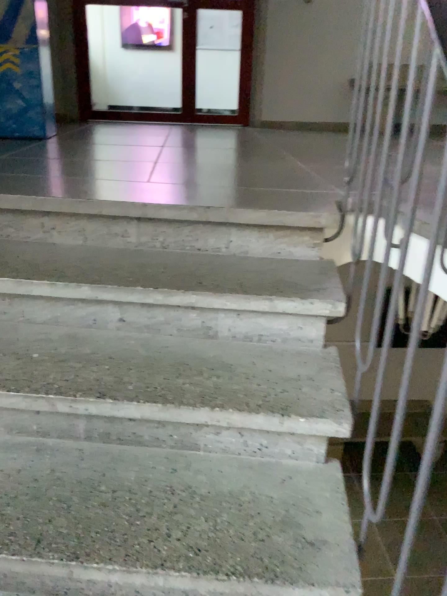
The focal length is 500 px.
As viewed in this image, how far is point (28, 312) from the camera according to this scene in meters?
1.48

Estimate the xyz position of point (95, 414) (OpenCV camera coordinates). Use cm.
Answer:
(-31, 30, 120)

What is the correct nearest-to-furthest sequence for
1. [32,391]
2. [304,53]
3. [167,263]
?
[32,391] < [167,263] < [304,53]

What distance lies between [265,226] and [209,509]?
0.88 meters

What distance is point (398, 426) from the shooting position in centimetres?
86

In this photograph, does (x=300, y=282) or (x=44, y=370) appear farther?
(x=300, y=282)

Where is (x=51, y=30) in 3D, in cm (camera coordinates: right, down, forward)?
(-123, -188, 358)

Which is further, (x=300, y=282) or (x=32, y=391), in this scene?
(x=300, y=282)

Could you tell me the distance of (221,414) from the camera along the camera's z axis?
116 cm

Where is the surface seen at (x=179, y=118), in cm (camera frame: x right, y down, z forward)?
(-43, -172, 495)

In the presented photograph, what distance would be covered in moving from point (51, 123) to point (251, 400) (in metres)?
2.67

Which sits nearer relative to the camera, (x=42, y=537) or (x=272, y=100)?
(x=42, y=537)

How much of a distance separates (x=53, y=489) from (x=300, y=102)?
4528mm

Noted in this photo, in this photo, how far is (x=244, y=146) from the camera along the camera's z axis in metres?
3.31

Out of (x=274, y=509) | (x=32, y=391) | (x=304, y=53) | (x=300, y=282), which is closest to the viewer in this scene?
(x=274, y=509)

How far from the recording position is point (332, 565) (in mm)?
961

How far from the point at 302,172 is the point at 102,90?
3.31 meters

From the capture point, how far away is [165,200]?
165 cm

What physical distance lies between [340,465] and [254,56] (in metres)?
4.41

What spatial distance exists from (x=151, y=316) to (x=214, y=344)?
20cm

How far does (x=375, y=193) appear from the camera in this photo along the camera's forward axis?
112 cm

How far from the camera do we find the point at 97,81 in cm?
482

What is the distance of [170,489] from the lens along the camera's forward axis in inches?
44.4
